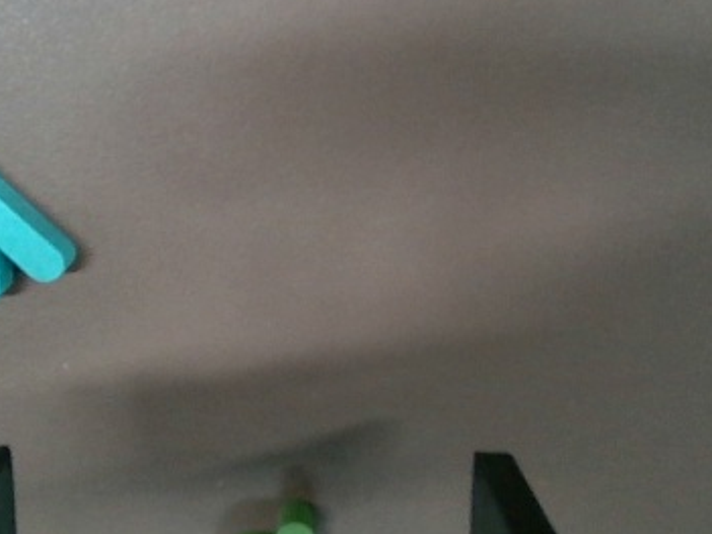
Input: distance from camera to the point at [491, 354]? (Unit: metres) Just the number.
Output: 0.178
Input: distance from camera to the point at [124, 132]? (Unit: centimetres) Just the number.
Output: 15.9
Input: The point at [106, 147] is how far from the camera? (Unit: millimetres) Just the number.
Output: 160
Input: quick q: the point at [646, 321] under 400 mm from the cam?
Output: yes
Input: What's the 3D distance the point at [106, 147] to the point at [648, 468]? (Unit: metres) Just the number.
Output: 0.141
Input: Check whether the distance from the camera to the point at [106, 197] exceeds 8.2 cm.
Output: yes
